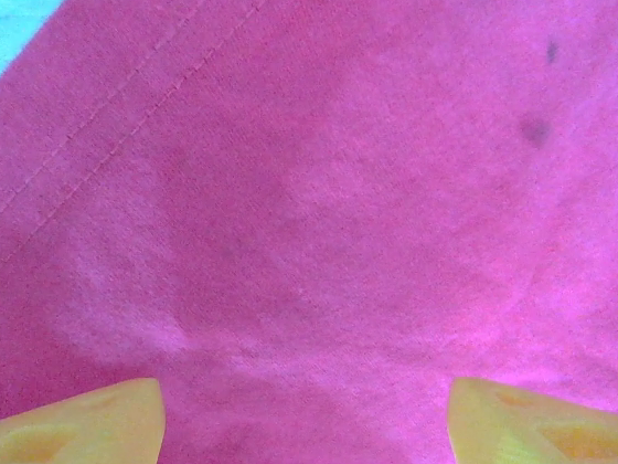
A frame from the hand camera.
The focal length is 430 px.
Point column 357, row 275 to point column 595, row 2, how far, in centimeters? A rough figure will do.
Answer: 8
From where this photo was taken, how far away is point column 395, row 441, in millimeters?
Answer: 130
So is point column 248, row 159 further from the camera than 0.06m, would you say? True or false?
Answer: true
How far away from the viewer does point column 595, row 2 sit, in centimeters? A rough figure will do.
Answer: 10
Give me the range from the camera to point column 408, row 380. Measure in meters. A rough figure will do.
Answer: 0.12
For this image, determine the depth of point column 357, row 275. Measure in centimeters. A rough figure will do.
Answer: 11
